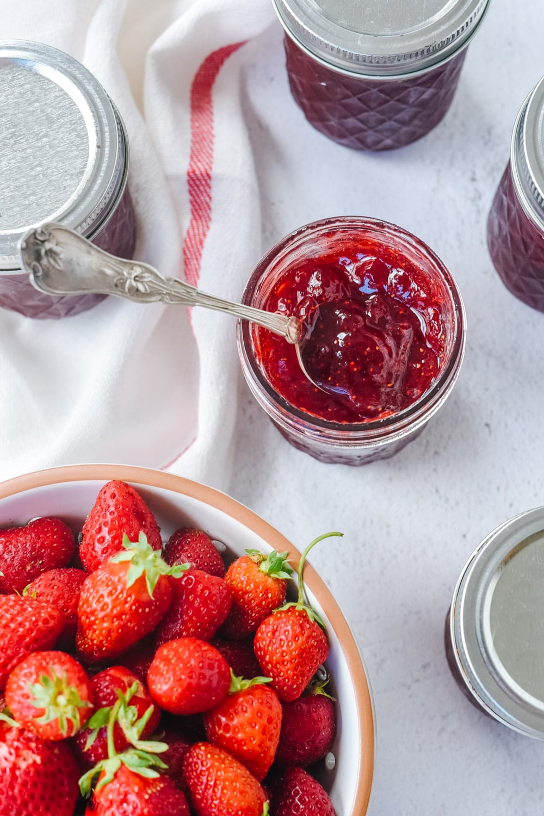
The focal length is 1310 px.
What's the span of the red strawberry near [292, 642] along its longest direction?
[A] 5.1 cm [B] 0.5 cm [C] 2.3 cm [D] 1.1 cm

A

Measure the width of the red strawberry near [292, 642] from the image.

2.3 cm.

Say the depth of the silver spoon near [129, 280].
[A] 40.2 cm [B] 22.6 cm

A

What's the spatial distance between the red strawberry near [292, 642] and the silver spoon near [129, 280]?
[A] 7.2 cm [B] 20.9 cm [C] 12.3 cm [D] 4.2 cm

C

